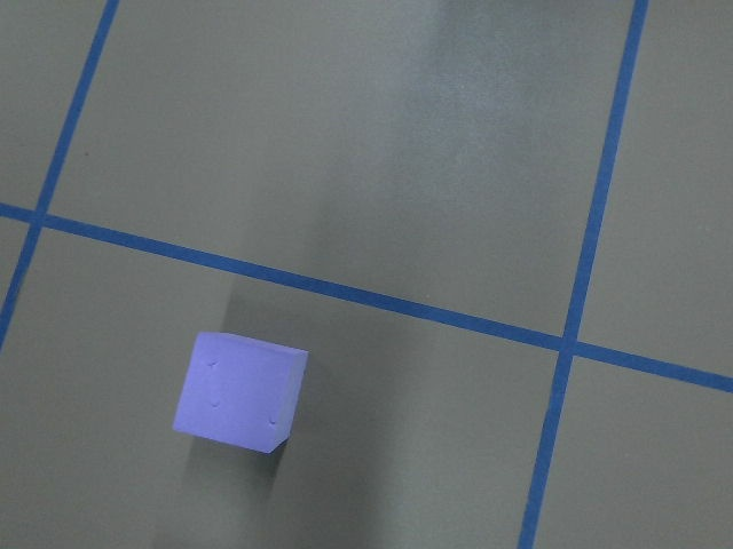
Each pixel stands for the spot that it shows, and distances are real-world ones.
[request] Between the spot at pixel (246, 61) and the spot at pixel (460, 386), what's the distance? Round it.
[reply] Estimated: 29 centimetres.
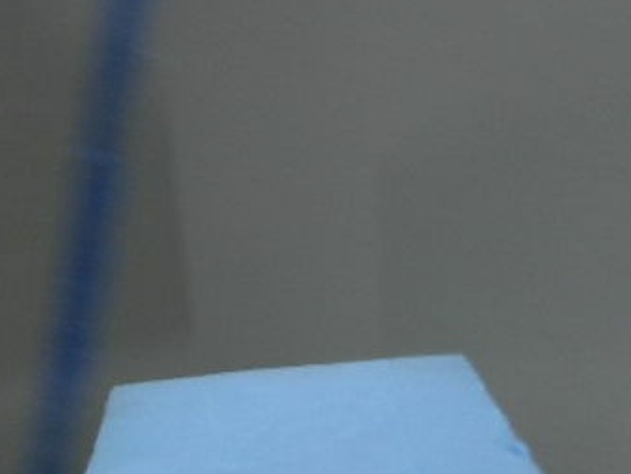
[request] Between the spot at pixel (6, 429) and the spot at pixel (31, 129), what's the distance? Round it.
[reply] Estimated: 8 centimetres.
